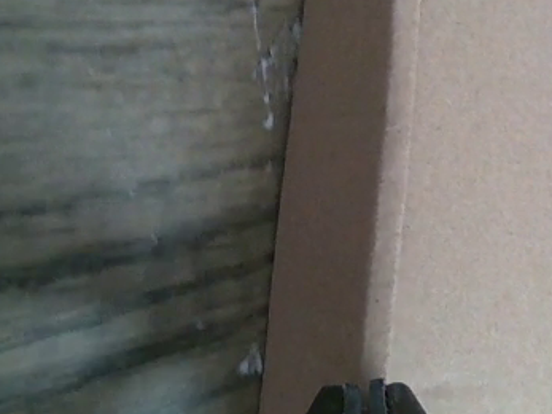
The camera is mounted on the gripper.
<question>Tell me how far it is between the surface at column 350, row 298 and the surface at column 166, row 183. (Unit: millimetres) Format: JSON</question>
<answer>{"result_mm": 39}</answer>
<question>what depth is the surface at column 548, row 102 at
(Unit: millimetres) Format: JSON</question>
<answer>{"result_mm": 125}</answer>
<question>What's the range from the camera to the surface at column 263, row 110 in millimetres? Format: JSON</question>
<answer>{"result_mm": 124}</answer>
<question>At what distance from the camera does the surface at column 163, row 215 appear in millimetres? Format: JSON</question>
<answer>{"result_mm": 114}</answer>
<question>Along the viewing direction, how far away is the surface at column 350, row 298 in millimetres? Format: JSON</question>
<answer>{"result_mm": 103}</answer>
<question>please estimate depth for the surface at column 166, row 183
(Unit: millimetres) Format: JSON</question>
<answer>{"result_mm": 114}</answer>
